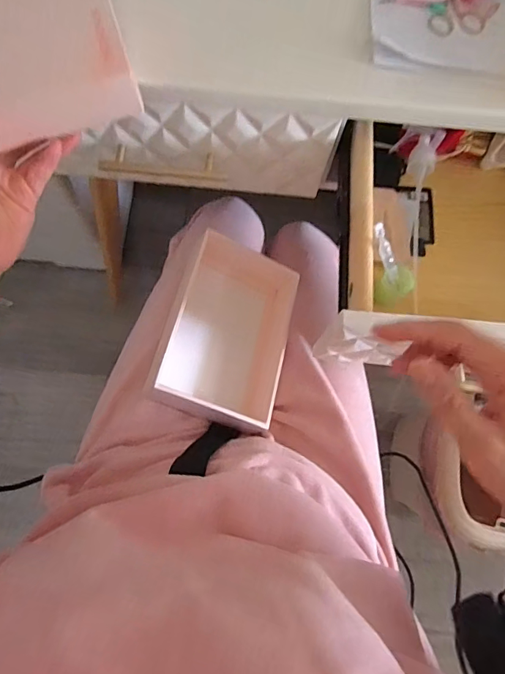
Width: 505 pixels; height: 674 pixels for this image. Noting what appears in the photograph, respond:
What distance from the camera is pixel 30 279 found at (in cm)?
106.1

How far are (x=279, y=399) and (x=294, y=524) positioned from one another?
0.496 ft

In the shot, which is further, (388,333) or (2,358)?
(2,358)

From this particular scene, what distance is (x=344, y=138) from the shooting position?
456 millimetres

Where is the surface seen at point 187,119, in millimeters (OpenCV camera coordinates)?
(-63, -212, 418)

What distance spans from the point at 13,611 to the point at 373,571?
250 millimetres

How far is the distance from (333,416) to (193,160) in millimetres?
313

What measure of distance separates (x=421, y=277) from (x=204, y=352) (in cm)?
25.1

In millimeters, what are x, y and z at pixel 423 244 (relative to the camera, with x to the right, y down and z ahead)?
(183, -100, 478)

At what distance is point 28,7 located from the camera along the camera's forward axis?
0.33m

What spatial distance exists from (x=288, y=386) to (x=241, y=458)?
4.55 inches

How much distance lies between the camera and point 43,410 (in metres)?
1.16

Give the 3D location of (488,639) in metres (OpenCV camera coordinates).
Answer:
(0.152, 0.193, 0.306)

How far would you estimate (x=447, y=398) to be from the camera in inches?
10.01

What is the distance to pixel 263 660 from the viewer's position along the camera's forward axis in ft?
0.75

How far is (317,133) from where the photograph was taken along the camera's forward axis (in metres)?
0.43

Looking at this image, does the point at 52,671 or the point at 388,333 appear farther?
the point at 388,333

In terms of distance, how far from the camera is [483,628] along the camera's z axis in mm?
308

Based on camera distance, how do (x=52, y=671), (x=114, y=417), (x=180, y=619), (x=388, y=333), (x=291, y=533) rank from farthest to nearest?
(x=114, y=417) > (x=291, y=533) > (x=388, y=333) > (x=180, y=619) > (x=52, y=671)

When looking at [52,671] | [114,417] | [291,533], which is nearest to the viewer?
[52,671]

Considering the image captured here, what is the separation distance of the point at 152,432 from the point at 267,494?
0.15 meters

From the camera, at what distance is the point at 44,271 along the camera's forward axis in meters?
1.08

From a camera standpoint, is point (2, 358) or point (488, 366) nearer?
point (488, 366)
